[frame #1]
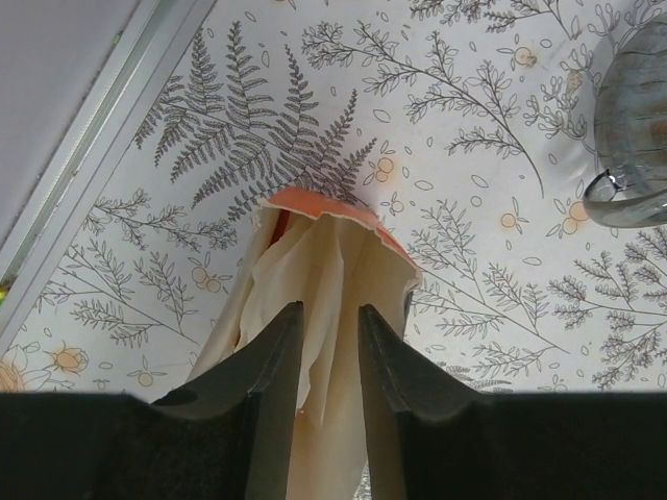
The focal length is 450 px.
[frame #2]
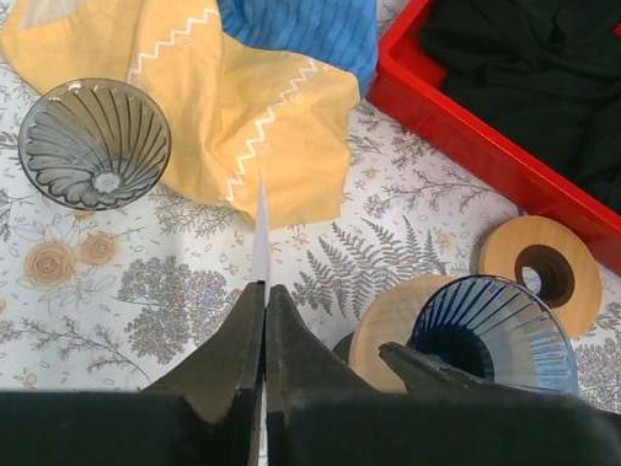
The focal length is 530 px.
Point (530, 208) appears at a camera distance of 539 mm.
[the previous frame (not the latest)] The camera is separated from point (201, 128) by 248 mm.
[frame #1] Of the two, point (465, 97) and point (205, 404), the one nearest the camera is point (205, 404).
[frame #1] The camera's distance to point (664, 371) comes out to 278 mm.
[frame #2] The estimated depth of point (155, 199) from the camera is 464 mm.
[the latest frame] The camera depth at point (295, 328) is 108 mm.
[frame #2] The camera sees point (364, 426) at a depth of 33 mm.
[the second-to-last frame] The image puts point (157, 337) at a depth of 272 mm.
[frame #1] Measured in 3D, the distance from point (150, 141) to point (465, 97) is 176 mm.
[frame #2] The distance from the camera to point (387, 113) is 545 mm.
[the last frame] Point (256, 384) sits 84 mm from the camera.
